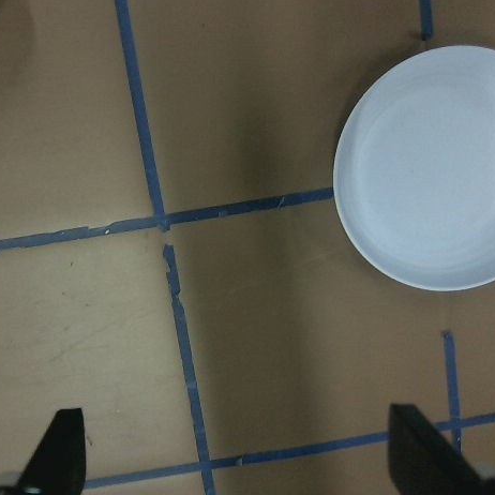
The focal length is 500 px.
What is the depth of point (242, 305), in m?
0.448
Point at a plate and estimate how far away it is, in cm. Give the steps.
Location: (434, 165)
Endpoints: (433, 49), (433, 289)
Size in the image = 289 - 49 = 240 px
Physical size ~ 19.7 cm
Depth = focal length * physical size / size in the image = 500 * 19.7 / 240 = 41.0 cm
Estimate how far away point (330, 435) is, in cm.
47.2
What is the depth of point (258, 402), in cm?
46.4
